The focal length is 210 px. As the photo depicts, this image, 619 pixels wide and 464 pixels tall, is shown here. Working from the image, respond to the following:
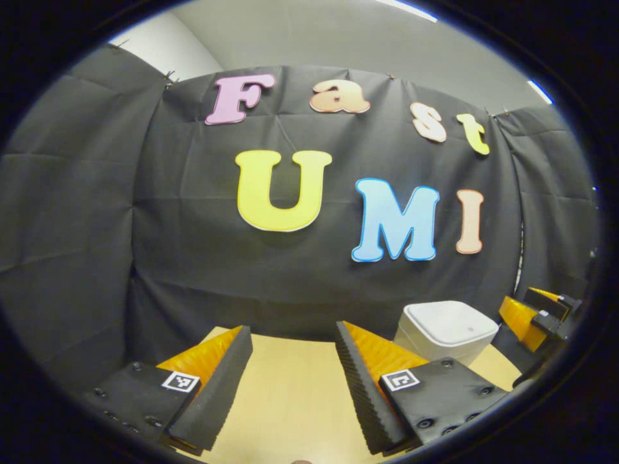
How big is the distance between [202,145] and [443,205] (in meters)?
0.729

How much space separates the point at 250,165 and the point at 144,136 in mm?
522

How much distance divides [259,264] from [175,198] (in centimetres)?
36.6

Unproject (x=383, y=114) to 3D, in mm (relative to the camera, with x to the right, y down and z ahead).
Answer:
(213, -368, 461)

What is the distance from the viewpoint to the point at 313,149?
0.492 meters

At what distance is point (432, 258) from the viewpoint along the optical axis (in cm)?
49.8

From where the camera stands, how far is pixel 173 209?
0.556 meters

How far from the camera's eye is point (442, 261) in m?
0.495

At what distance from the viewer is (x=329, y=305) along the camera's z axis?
1.839 feet

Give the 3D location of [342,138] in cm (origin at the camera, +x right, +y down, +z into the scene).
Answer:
(9.0, -27.2, 48.1)

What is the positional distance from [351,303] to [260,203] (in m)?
0.409

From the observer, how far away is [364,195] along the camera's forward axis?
1.645ft

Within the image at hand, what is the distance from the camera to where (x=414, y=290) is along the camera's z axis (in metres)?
0.520

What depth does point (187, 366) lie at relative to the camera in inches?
2.51

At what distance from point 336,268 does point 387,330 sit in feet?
0.961

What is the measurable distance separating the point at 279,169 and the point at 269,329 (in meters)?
0.546

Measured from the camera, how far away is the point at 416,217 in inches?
19.33

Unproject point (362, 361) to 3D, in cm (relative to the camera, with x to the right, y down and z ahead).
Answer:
(2.8, 7.1, 8.0)
